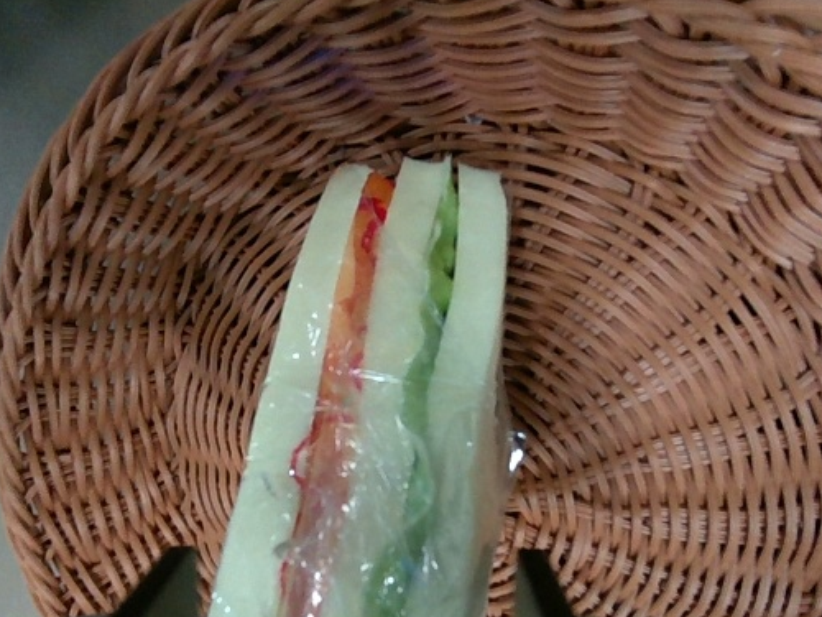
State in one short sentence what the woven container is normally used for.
It is used for holding or carrying things.
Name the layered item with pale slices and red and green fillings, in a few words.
A plastic-wrapped sandwich
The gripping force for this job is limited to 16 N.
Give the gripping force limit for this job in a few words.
16 N
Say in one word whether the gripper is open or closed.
Open
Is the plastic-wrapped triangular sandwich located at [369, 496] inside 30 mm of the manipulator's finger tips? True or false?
false
